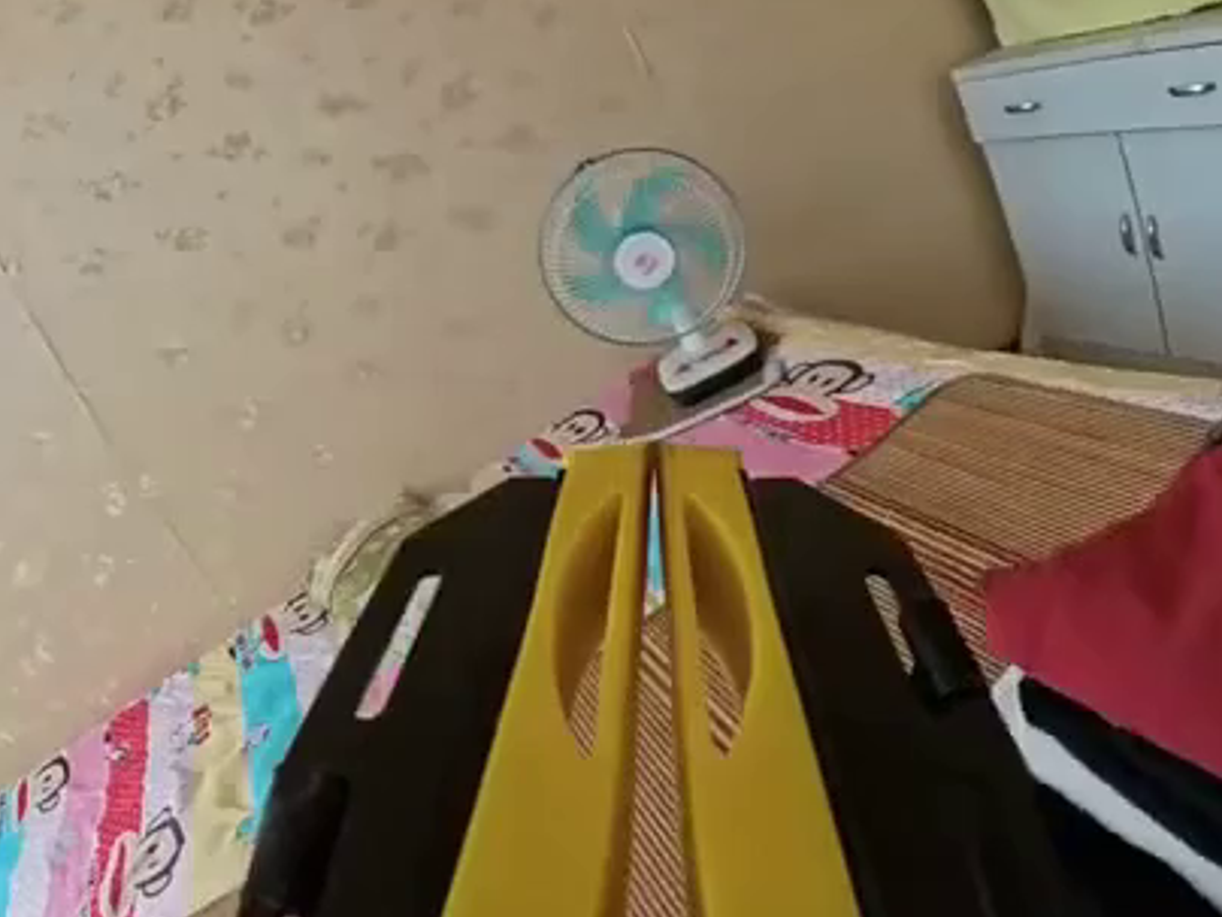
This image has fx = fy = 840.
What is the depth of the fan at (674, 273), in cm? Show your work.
Actual size ≈ 30.1 cm
Endpoints: (553, 298), (743, 260)
Size in pixels = √((743 − 553)² + (298 − 260)²) = 194 px
Distance = focal length × actual size ÷ size in pixels = 840 × 30.1 ÷ 194 = 130.3 cm
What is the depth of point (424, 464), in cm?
148.3
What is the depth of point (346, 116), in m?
1.30
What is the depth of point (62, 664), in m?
1.29
